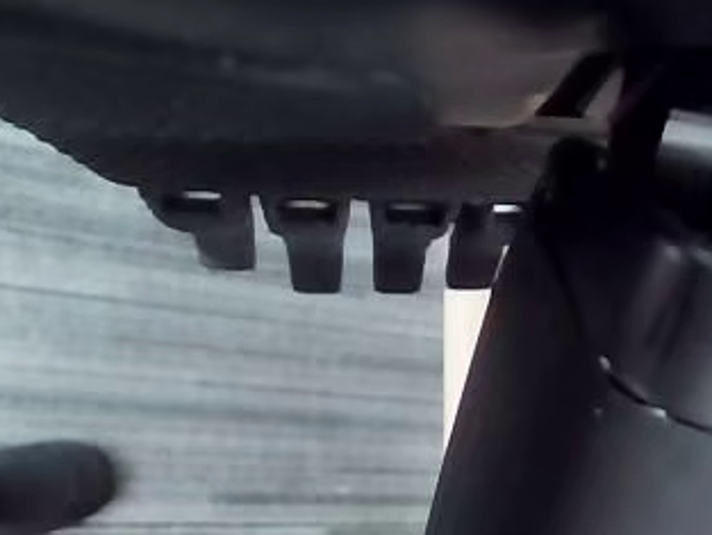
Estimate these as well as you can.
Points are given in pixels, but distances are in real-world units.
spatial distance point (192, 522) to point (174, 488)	3.2cm
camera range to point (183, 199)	11.3cm
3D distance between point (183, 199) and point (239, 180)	1.9cm
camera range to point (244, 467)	58.0cm
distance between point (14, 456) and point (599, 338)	56.5cm
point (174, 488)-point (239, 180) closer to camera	point (239, 180)
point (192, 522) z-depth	55.2cm
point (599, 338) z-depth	4.2cm
